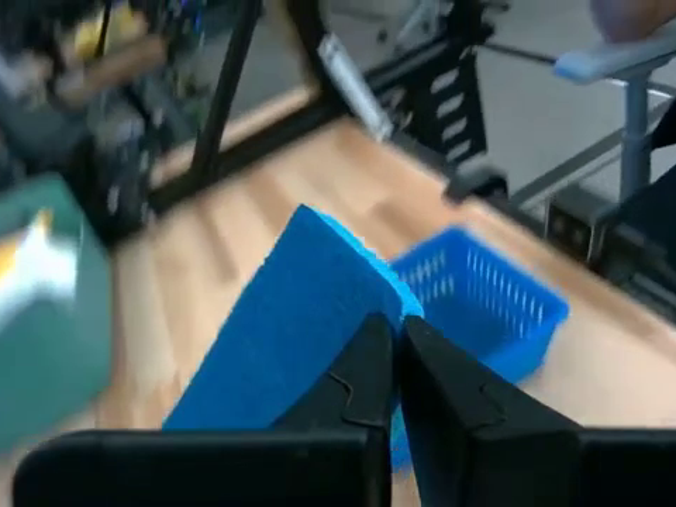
which one is more distant pixel column 103, row 171 or the sponge at column 292, row 331
Answer:
Pixel column 103, row 171.
From the camera's point of view, is pixel column 79, row 248 or pixel column 271, row 278 farther away?
Answer:
Pixel column 79, row 248.
Say which is nearer to the lens: pixel column 300, row 172 or pixel column 351, row 317.
Answer:
Pixel column 351, row 317.
Which one is closer to the lens, pixel column 410, row 352 or pixel column 620, row 271, in this image?
Answer:
Pixel column 410, row 352.
How far would I have to move to get from pixel column 620, row 271 to the sponge at column 292, row 331 in a straight line?
Answer:
Around 11.3 in.
How far would I have to move to get from pixel column 79, row 248 to pixel column 351, row 317 in a straight line?
Answer:
Around 17.7 in.
